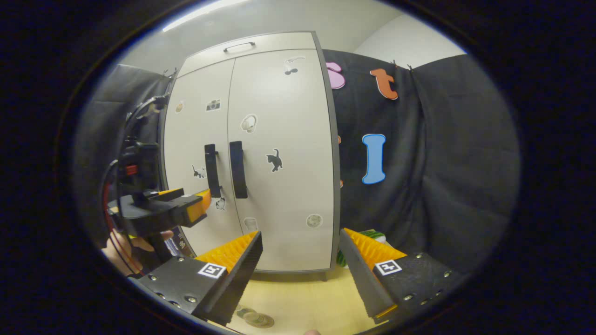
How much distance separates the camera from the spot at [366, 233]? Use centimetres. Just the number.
52.9
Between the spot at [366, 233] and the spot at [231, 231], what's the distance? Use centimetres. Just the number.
51.9
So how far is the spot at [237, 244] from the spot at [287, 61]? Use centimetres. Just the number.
46.1
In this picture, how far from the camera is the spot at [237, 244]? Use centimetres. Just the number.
11.1
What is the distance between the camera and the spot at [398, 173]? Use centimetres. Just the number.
71.5
